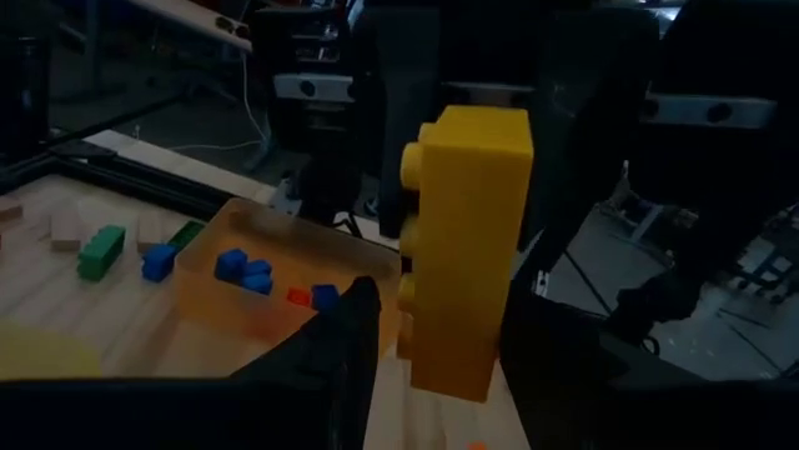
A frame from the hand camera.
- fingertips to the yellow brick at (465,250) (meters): 0.031
